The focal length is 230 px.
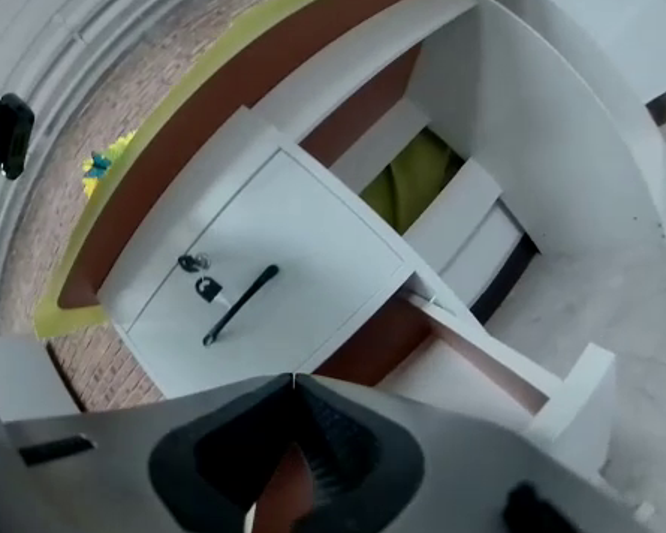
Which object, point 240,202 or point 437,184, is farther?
point 437,184

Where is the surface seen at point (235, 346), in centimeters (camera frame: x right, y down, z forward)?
(-10.0, 8.5, 21.5)

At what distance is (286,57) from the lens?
20.7cm

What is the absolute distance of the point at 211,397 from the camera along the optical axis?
70 mm

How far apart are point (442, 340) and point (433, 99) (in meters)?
0.645

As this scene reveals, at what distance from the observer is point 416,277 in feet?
0.757

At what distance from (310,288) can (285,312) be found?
0.035 metres

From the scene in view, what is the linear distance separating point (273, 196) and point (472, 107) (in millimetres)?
608

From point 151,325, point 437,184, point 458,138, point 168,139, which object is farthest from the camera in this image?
point 437,184

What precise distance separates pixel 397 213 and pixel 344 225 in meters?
0.556

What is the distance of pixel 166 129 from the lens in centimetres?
16.2

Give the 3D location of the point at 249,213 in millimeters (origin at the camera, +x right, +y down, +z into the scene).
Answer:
(-85, -55, 217)

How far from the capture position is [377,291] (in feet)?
0.716

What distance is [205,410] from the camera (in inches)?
2.30

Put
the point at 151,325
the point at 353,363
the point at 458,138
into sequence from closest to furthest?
the point at 151,325 < the point at 353,363 < the point at 458,138

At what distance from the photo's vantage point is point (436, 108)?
1.898 ft

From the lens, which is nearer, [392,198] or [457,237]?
[457,237]

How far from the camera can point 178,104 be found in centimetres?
15.2

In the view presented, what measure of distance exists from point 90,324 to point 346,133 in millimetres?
667

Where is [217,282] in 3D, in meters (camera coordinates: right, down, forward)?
(-0.120, 0.017, 0.215)

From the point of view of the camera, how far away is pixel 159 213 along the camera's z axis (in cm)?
21.4

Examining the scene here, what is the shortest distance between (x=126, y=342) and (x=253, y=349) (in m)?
0.184

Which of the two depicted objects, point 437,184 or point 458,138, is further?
point 437,184
